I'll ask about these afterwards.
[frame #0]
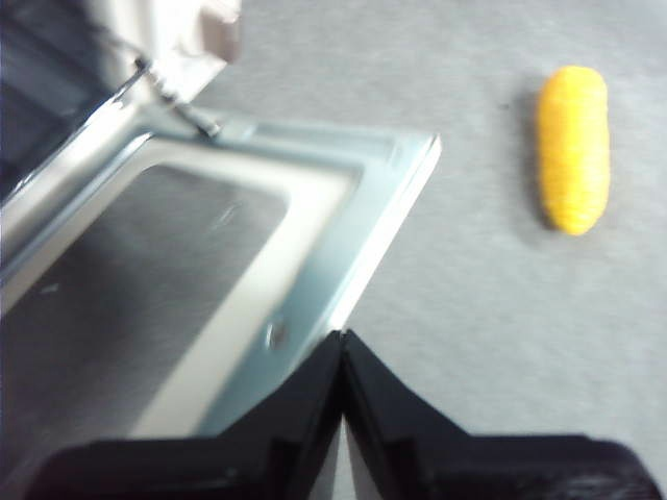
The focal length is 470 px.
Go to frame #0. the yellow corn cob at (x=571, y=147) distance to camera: 331 millimeters.
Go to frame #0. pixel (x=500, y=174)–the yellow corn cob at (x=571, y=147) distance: 49 millimeters.
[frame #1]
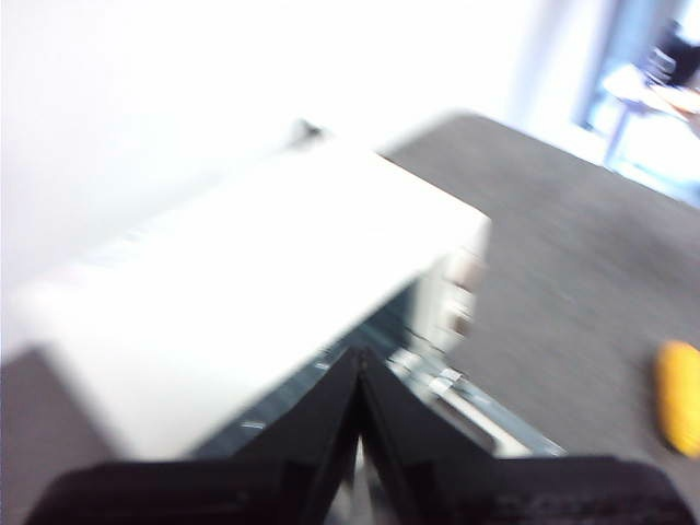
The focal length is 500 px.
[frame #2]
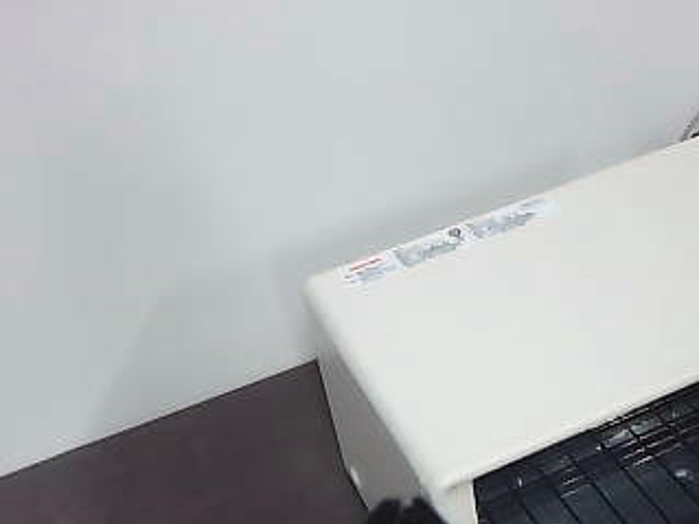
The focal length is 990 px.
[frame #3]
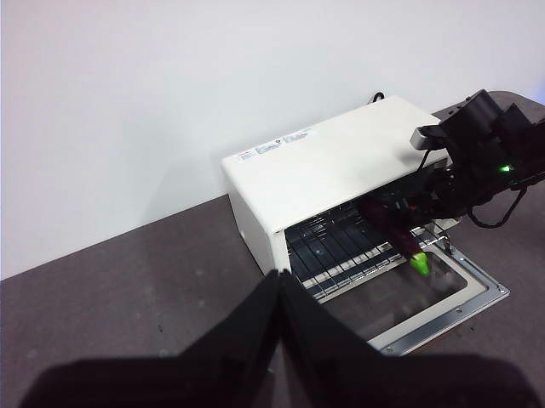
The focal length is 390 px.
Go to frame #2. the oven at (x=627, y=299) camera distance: 567 millimeters.
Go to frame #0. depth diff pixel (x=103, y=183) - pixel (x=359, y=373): 163 millimeters.
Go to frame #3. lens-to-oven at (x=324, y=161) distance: 609 millimeters.
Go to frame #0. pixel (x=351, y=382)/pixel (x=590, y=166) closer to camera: Pixel (x=351, y=382).
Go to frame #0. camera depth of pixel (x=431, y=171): 333 millimeters.
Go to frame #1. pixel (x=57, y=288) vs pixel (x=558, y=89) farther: Pixel (x=558, y=89).
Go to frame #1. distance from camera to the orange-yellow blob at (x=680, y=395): 531 millimeters.
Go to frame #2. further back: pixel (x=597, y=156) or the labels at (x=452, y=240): Pixel (x=597, y=156).
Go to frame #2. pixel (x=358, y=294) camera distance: 618 millimeters.
